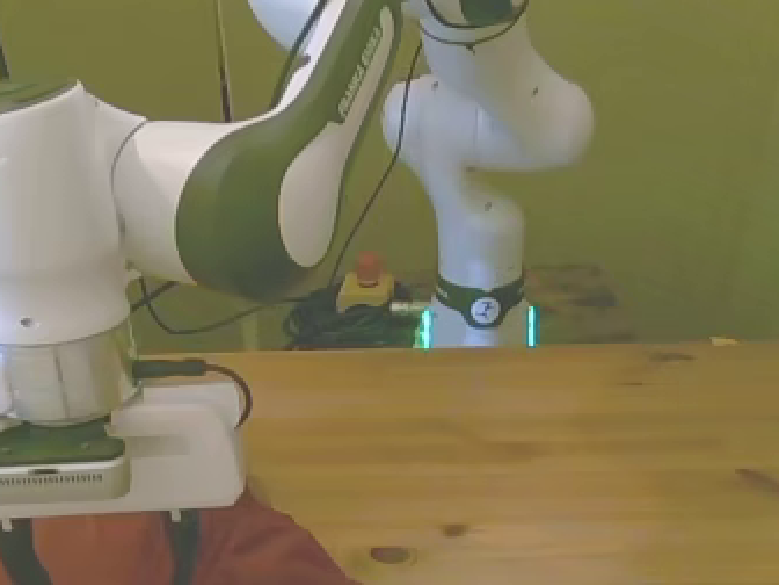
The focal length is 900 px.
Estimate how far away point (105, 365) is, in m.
0.510
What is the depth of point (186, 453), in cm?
54.8
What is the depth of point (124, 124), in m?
0.523
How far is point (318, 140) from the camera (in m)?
0.511
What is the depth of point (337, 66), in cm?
53.3
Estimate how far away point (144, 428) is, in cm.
54.0
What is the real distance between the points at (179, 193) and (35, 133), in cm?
7.9
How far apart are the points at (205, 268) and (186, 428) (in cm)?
9.9
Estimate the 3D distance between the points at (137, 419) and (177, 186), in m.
0.138
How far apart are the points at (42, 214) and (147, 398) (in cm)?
12.4
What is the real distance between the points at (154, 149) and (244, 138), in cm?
6.0
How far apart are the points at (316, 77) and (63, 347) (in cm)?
21.3
